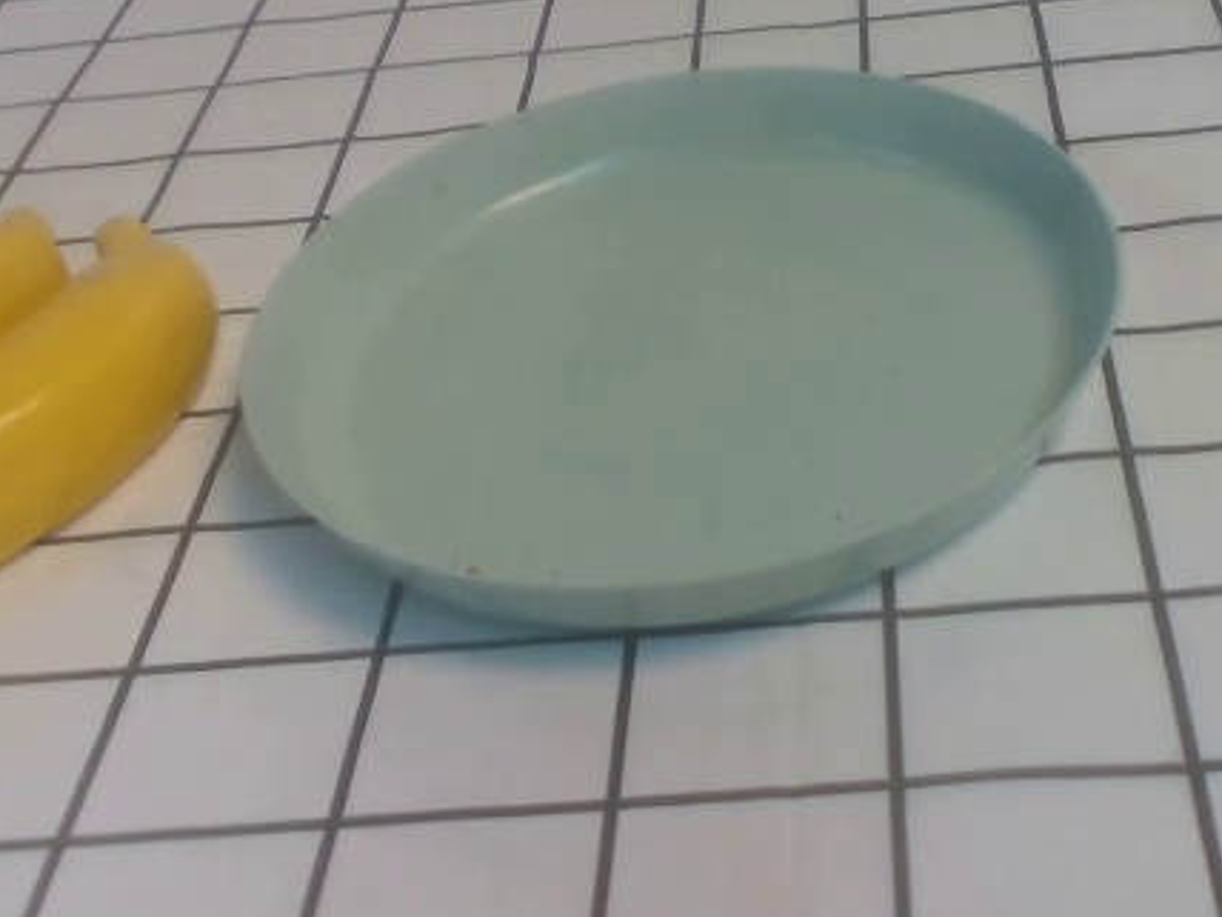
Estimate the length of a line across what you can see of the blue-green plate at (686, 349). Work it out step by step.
True span ≈ 18.6 cm
Edge pixels: (245, 412), (1119, 287)
Span in the image = √((1119 − 245)² + (412 − 287)²) = 883 px
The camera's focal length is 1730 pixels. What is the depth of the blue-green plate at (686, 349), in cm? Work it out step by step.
Distance = focal length × true span ÷ span in the image = 1730 × 18.6 ÷ 883 = 36.4 cm
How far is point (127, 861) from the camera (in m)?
0.302
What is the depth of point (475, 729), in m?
0.314
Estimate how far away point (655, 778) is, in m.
0.299
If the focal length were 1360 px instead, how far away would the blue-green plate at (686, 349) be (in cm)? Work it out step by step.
Distance = focal length × true span ÷ span in the image = 1360 × 18.6 ÷ 883 = 28.6 cm
